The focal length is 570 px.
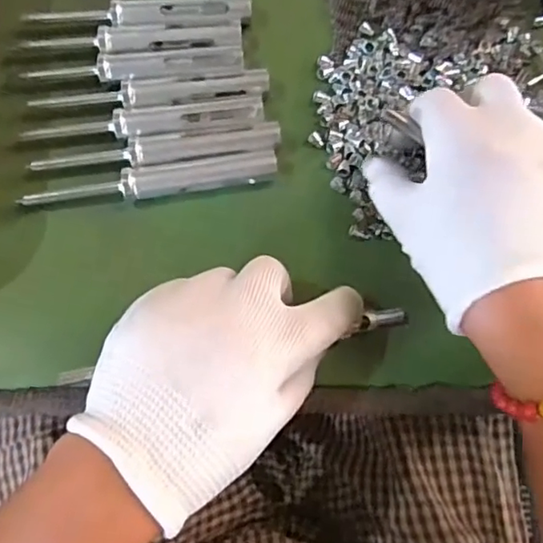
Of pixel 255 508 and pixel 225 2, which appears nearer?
pixel 225 2

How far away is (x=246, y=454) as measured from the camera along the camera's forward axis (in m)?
0.25

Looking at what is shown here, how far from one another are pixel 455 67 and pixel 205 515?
37.1 centimetres

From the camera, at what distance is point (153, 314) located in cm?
26.1

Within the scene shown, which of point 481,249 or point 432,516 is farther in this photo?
point 432,516

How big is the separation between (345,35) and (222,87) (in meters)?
0.09

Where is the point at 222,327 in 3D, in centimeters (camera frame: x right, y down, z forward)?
(-2.1, 2.3, 24.6)

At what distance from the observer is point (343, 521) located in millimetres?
441

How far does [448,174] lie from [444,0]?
0.16m

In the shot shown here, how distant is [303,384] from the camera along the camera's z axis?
0.28 metres

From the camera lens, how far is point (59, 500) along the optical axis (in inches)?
9.51

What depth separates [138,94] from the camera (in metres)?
0.33

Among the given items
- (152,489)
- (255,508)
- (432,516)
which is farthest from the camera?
(255,508)

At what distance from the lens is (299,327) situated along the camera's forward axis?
262mm

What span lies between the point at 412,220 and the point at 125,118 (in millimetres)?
175

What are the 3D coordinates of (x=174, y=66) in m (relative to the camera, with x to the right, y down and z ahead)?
(-0.059, -0.125, 0.332)

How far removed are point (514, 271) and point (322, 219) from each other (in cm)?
12.3

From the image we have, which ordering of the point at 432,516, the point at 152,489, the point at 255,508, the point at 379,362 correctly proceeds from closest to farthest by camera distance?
the point at 152,489
the point at 379,362
the point at 432,516
the point at 255,508

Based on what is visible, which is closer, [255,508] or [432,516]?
[432,516]

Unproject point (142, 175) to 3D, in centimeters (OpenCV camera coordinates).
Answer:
(-7.3, -5.5, 31.7)

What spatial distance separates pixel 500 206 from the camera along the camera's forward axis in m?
0.24

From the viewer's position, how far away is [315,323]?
267 mm

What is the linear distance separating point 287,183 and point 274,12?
0.389ft
